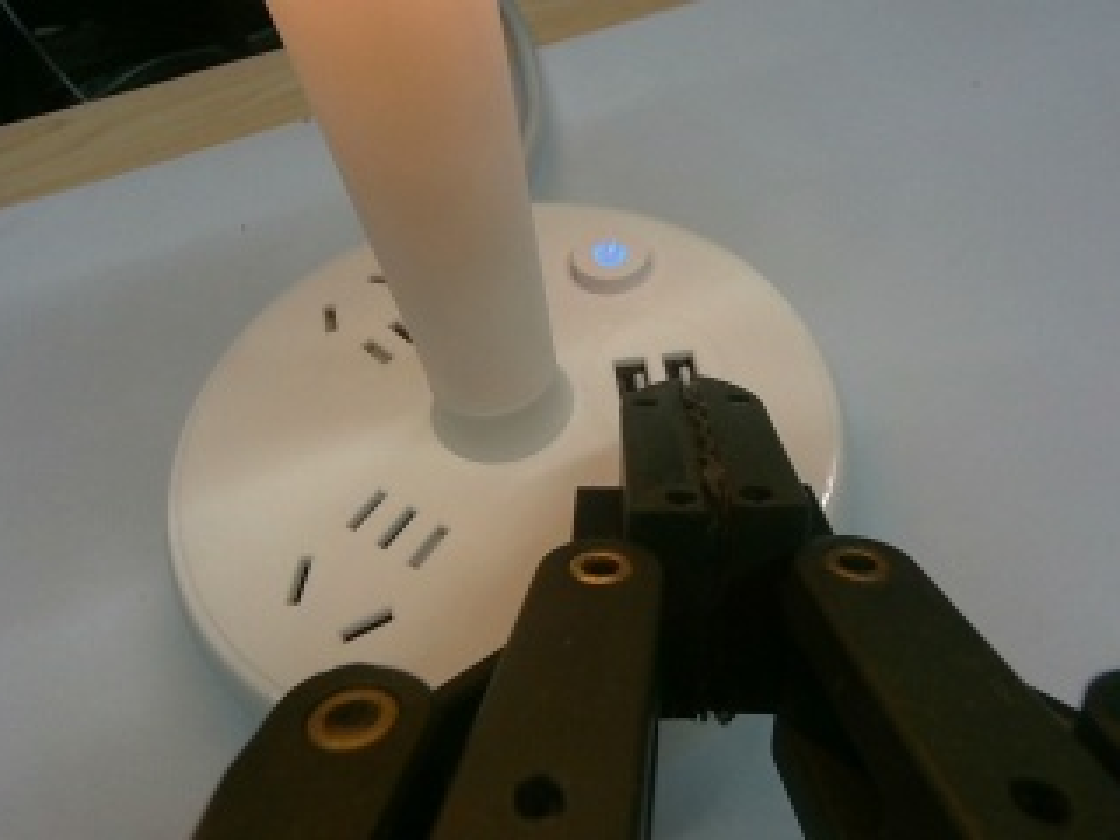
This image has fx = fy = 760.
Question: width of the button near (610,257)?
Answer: About 15 mm, judging by the image.

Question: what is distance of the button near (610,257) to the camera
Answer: I'd say 150 mm.

